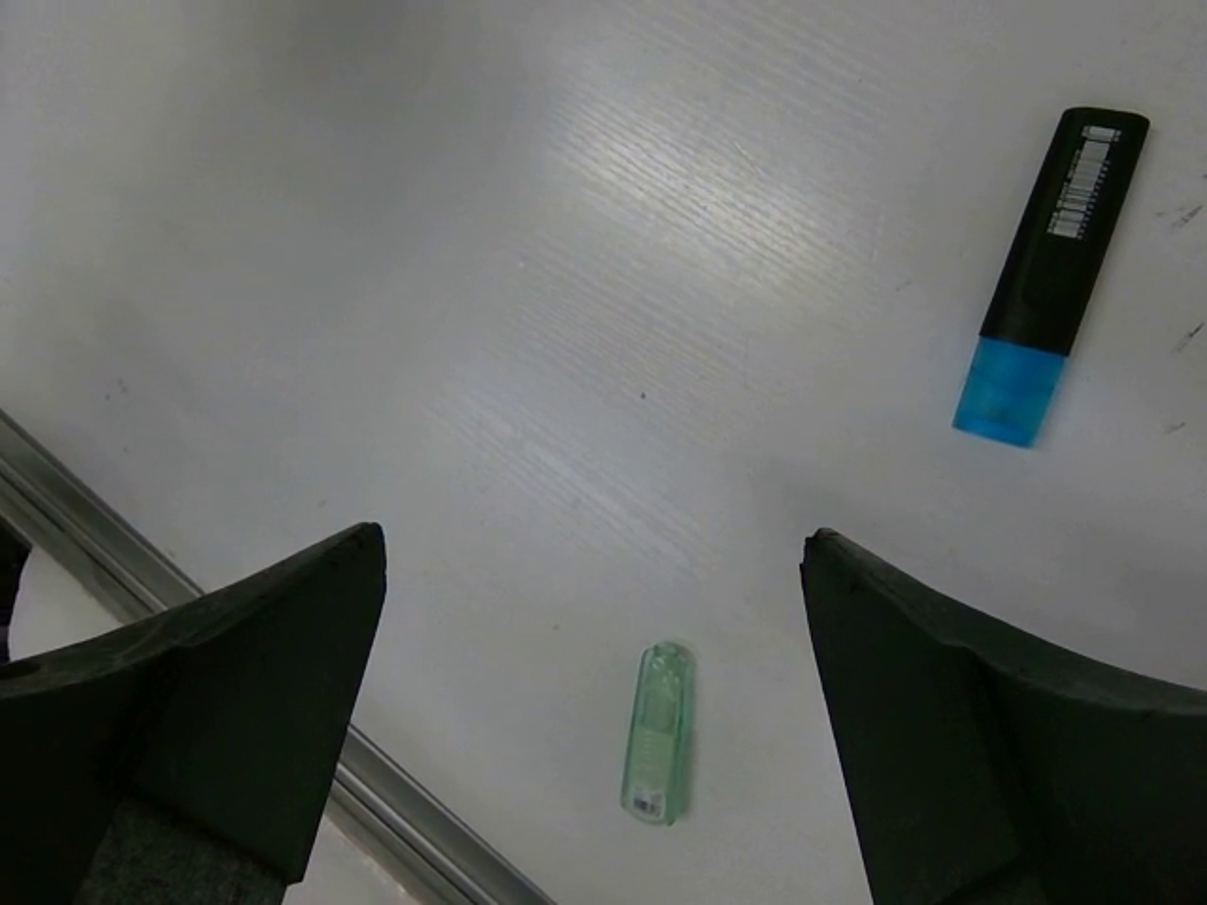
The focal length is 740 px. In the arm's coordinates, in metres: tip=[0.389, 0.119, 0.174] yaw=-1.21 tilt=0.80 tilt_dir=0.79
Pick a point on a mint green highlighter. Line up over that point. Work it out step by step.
Mint green highlighter: pixel (661, 734)
Where the gripper would land: (763, 437)
Error right in the image: about -0.039 m
Error up in the image: about -0.132 m
Image right, in the arm's axes = (cos(yaw), sin(yaw)) = (cos(-1.21), sin(-1.21)) = (0.353, -0.936)
Image up, in the arm's axes = (-sin(yaw), cos(yaw)) = (0.936, 0.353)
Move = error right * image right + error up * image up = -0.039 * (0.353, -0.936) + (-0.132) * (0.936, 0.353) = (-0.137, -0.010) m
Goal = tip + move = (0.389, 0.119) + (-0.137, -0.010) = (0.252, 0.109) m
Length of the move = sqrt((-0.137)^2 + (-0.010)^2) = 0.137 m
Lined up before the move (within 0.02 m)? 0.137 >= 0.02, so no
